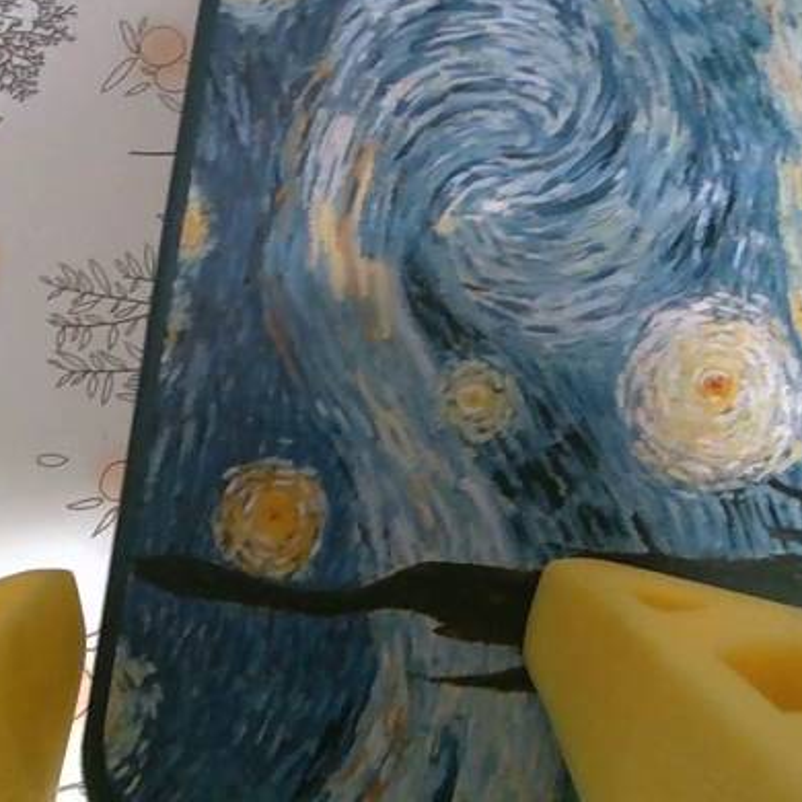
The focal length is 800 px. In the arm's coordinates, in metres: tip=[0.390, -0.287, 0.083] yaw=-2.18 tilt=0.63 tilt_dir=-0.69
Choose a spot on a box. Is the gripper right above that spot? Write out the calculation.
Box: at (515, 227)
Where the gripper would land: (330, 602)
Error right in the image ≈ 0.022 m
Error up in the image ≈ 0.043 m
Image right, in the arm's axes = (cos(yaw), sin(yaw)) = (cos(-2.18), sin(-2.18)) = (-0.572, -0.820)
Image up, in the arm's axes = (-sin(yaw), cos(yaw)) = (0.820, -0.572)
Move = error right × image right + error up × image up = 0.022 × (-0.572, -0.820) + 0.043 × (0.820, -0.572) = (0.023, -0.043) m
New position = tip + move = (0.390, -0.287) + (0.023, -0.043) = (0.413, -0.330) m
Distance to move = √(0.023² + (-0.043)²) = 0.049 m
Lined up (within 0.02 m)? 0.049 ≥ 0.02, so no
